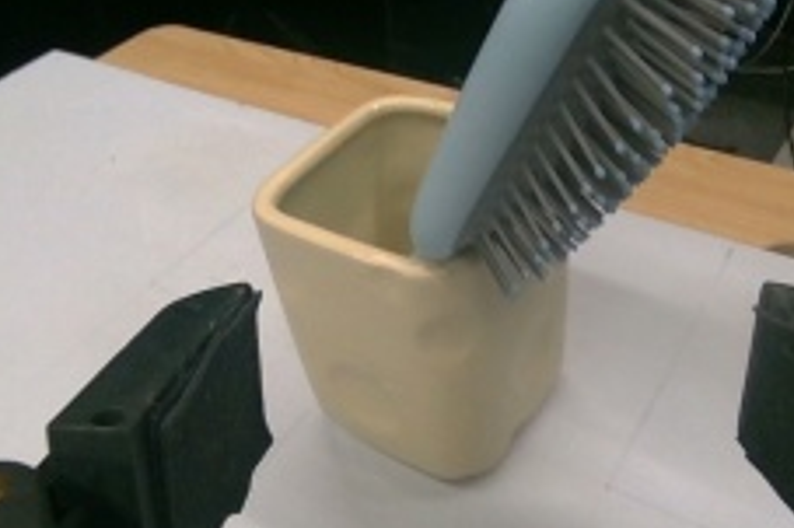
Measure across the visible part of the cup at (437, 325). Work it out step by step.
Actual size ≈ 12.2 cm
Opposite edges: (312, 149), (516, 437)
Size in pixels = sqrt((516 - 312)^2 + (437 - 149)^2) = 353 px
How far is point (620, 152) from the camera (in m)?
0.146
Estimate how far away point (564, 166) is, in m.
0.157
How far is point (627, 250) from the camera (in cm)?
36.0
